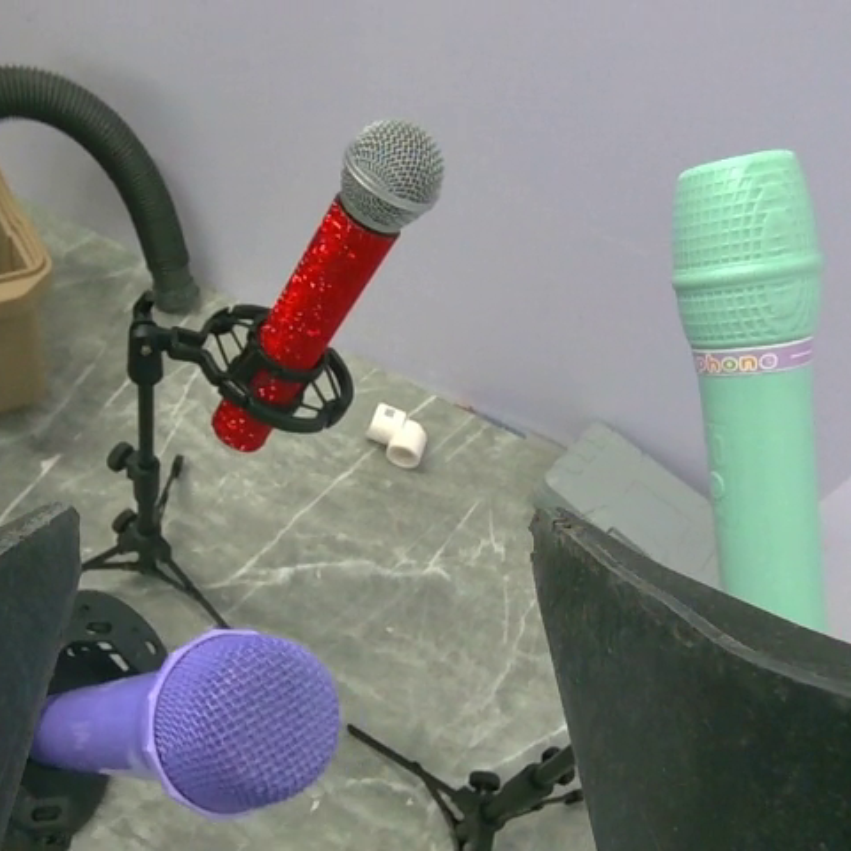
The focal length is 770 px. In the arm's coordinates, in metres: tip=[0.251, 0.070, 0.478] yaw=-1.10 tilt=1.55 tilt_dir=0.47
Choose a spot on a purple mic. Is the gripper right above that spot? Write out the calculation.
Purple mic: pixel (220, 726)
Going straight down, the gripper lands at: (263, 661)
Offset right in the picture ≈ -0.010 m
Offset up in the picture ≈ -0.016 m
Picture right, in the arm's axes = (cos(yaw), sin(yaw)) = (cos(-1.10), sin(-1.10)) = (0.454, -0.891)
Picture up, in the arm's axes = (-sin(yaw), cos(yaw)) = (0.891, 0.454)
Move = offset right × picture right + offset up × picture up = -0.010 × (0.454, -0.891) + (-0.016) × (0.891, 0.454) = (-0.019, 0.002) m
Goal = tip + move = (0.251, 0.070) + (-0.019, 0.002) = (0.232, 0.072) m
Length of the move = √((-0.019)² + 0.002²) = 0.019 m
Lined up (within 0.02 m)? 0.019 < 0.02, so yes
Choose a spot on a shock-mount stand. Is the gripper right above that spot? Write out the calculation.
Shock-mount stand: pixel (491, 802)
Going straight down, the gripper lands at: (263, 661)
Offset right in the picture ≈ 0.175 m
Offset up in the picture ≈ 0.038 m, after correcting for the viewing angle (in raw pixels, the point is below the landing spot)
Picture right, in the arm's axes = (cos(yaw), sin(yaw)) = (cos(-1.10), sin(-1.10)) = (0.454, -0.891)
Picture up, in the arm's axes = (-sin(yaw), cos(yaw)) = (0.891, 0.454)
Move = offset right × picture right + offset up × picture up = 0.175 × (0.454, -0.891) + 0.038 × (0.891, 0.454) = (0.113, -0.139) m
Goal = tip + move = (0.251, 0.070) + (0.113, -0.139) = (0.364, -0.069) m
Length of the move = √(0.113² + (-0.139)²) = 0.179 m
Lined up (within 0.02 m)? 0.179 ≥ 0.02, so no
